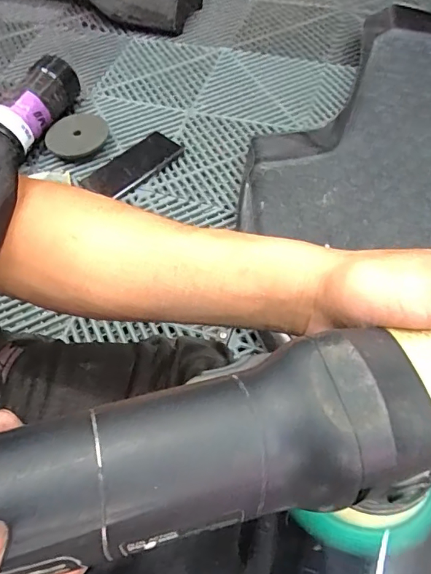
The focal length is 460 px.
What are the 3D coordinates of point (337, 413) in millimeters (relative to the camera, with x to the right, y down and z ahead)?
(45, 47, 170)

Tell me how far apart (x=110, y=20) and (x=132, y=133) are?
14.18 inches

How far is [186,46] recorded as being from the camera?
89.5 centimetres

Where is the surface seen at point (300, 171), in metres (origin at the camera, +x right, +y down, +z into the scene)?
(0.129, -0.176, 0.697)

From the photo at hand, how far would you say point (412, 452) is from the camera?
17.1 centimetres

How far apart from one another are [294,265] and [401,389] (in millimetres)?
85

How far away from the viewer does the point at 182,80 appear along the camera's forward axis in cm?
84.5

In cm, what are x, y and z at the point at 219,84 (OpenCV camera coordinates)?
(0.7, -37.0, 83.5)

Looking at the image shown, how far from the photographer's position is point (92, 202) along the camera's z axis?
30.5 centimetres

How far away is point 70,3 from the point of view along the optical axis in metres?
0.998

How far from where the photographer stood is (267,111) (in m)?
0.773

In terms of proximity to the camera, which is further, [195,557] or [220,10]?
[220,10]

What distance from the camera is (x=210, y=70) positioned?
0.861 metres

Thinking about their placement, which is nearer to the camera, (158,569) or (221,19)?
(158,569)

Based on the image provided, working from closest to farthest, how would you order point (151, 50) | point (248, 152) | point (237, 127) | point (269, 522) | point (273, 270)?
point (273, 270), point (269, 522), point (248, 152), point (237, 127), point (151, 50)

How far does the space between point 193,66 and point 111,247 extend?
703 mm

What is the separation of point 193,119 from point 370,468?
2.332 ft

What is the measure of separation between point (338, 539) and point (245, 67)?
2.686 ft

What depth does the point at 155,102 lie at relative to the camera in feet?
2.675

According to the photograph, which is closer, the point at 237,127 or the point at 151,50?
the point at 237,127

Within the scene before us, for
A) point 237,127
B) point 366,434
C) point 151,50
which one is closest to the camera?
point 366,434

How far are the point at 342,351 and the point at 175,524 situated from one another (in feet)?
0.302

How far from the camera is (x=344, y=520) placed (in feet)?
0.847
